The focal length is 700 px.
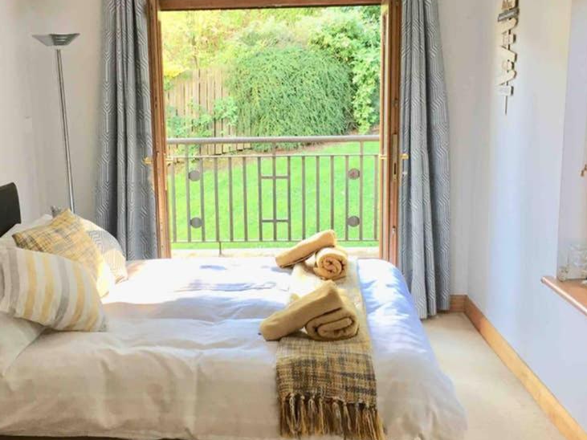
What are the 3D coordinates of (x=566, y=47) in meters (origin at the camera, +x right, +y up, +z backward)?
(1.18, 0.75, -3.06)

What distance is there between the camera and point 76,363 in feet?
7.86

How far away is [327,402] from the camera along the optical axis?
2.30 metres

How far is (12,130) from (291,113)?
3448mm

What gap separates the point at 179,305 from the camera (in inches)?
120

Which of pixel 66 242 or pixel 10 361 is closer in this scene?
pixel 10 361

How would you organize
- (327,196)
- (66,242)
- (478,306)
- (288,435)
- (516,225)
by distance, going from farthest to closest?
(327,196), (478,306), (516,225), (66,242), (288,435)

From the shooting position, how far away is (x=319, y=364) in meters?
2.35

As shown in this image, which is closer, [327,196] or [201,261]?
[201,261]

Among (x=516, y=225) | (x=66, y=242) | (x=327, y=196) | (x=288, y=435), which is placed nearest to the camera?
(x=288, y=435)

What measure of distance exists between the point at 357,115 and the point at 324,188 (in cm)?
125

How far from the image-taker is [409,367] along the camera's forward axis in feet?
7.80

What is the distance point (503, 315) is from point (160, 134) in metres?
2.37

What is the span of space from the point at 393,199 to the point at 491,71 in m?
0.99

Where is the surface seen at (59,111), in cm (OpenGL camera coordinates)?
(-154, 71, -450)

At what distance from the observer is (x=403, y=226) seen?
4569 mm

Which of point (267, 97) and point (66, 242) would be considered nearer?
point (66, 242)

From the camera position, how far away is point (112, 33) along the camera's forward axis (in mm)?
4284

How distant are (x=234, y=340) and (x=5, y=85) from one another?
7.77ft

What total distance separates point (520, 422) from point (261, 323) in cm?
139

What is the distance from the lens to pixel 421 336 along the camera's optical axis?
2644 mm

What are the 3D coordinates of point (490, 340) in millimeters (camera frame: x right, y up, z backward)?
(1160, -713, -4190)

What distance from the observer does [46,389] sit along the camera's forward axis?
92.2 inches
